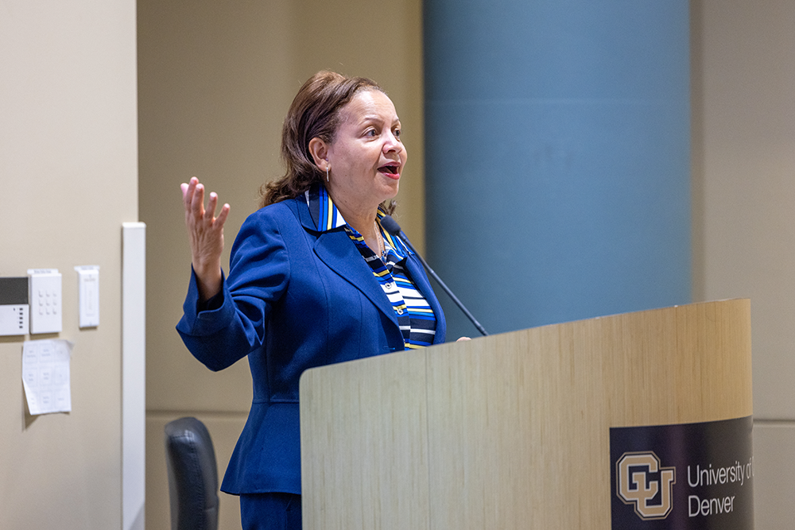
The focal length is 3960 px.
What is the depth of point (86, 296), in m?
6.835
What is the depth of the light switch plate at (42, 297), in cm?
675.5
